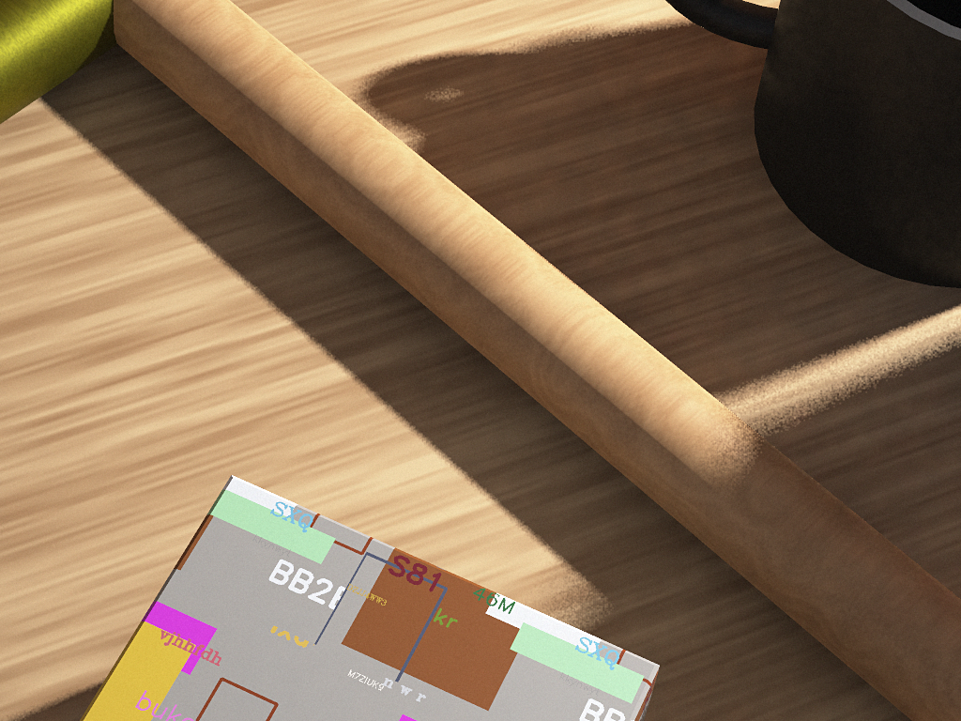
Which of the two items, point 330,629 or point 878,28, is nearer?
point 330,629

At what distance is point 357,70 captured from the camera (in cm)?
52.8

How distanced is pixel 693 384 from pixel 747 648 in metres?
0.056

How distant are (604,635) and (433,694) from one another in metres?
0.084

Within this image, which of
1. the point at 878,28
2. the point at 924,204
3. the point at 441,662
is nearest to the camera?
the point at 441,662

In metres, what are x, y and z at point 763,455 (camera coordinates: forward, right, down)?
(0.447, 0.058, 0.020)

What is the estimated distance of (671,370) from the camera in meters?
0.459

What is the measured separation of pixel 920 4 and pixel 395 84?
0.133 metres

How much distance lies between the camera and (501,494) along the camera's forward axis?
18.41 inches

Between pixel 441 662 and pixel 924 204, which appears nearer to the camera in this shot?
pixel 441 662

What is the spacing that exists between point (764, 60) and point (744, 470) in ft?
0.442

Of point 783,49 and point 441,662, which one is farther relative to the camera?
point 783,49

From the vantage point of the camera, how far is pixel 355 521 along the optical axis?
462 mm

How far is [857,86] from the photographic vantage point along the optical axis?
1.525 ft

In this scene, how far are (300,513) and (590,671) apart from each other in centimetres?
5.9

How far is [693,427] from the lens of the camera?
1.474ft

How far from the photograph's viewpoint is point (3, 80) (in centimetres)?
49.6

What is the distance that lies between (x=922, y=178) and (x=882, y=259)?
3.2 cm

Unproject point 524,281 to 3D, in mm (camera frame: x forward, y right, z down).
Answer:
(467, 9, -17)

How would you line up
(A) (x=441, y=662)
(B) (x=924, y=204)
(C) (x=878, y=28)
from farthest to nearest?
1. (B) (x=924, y=204)
2. (C) (x=878, y=28)
3. (A) (x=441, y=662)

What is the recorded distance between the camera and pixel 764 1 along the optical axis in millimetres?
548

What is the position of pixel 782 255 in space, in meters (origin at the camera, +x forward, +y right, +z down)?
(0.505, 0.070, -0.024)

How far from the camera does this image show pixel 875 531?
44.3 centimetres
